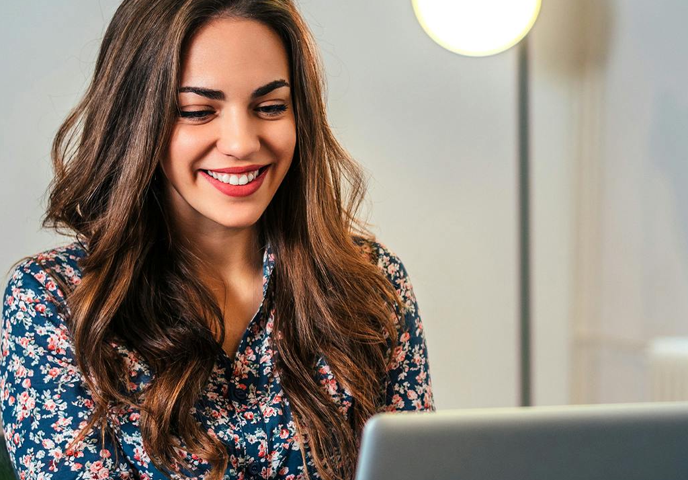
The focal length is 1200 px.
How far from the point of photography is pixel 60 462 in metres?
1.42

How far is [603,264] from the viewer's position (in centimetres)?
395

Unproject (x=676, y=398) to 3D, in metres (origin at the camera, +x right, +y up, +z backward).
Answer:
(0.95, -0.45, -3.37)

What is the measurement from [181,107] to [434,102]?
2.35m

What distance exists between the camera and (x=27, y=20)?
346cm

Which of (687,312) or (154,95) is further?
(687,312)

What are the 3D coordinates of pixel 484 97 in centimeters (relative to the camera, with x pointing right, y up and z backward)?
(46, 47, -395)

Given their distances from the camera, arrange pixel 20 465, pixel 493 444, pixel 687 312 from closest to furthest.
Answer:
pixel 493 444, pixel 20 465, pixel 687 312

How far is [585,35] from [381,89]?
2.42ft

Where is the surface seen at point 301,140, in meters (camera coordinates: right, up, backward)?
(-0.06, 0.14, -1.74)

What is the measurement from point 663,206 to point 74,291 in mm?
2465

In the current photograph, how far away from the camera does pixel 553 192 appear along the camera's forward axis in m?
4.02

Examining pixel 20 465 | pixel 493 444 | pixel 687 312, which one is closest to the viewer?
pixel 493 444

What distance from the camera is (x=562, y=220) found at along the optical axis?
13.2 ft

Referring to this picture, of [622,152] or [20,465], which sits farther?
[622,152]

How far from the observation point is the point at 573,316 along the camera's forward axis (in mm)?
4055

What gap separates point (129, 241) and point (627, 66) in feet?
8.31

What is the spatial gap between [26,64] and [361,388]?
7.00 feet

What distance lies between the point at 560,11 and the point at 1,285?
199 cm

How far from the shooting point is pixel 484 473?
907 mm

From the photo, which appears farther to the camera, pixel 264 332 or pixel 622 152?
pixel 622 152

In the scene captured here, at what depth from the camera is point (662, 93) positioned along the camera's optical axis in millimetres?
3629

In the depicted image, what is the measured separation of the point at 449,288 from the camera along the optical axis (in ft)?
12.8
